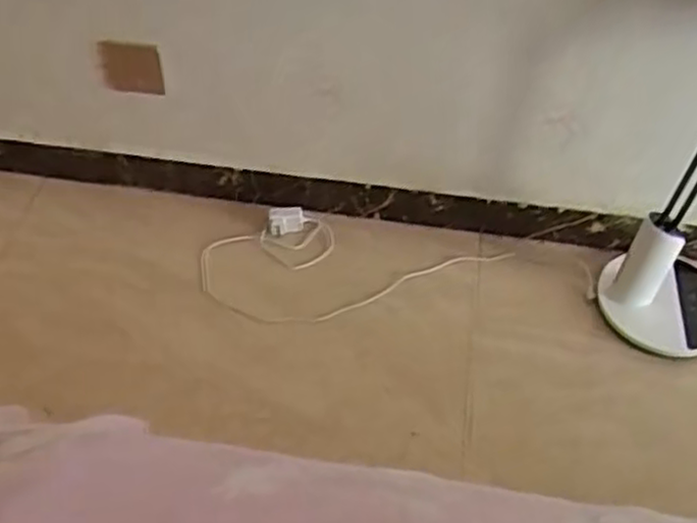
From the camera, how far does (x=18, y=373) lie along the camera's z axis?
3.574ft

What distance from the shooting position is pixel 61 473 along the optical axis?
53.5 cm

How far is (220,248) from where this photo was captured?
1260 millimetres

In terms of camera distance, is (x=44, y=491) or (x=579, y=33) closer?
(x=44, y=491)

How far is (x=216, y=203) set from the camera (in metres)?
1.33

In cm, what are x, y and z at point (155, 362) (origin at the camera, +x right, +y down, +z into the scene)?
(-28.1, 14.7, 110.7)

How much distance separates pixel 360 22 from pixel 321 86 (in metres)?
0.12

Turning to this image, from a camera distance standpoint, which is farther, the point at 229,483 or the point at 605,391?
the point at 605,391

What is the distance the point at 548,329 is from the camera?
3.846 ft

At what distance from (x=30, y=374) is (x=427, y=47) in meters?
0.74

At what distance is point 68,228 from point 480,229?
2.221 ft

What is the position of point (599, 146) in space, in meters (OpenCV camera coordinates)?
(0.366, -0.168, 1.141)

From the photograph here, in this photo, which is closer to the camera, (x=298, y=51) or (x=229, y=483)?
(x=229, y=483)

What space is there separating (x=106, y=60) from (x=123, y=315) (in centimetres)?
37.9

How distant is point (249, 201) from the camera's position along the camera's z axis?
4.356 ft

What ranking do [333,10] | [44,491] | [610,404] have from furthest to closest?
[610,404] → [333,10] → [44,491]

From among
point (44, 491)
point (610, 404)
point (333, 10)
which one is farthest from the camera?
point (610, 404)

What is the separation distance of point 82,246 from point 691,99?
929 millimetres

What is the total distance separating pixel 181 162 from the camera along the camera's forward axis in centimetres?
130.7

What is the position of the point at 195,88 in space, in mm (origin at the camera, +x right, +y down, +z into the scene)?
(-234, -264, 1173)

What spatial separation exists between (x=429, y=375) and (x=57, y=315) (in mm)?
565

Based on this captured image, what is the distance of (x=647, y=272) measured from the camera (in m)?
1.13

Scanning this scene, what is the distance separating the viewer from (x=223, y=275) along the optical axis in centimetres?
123.2
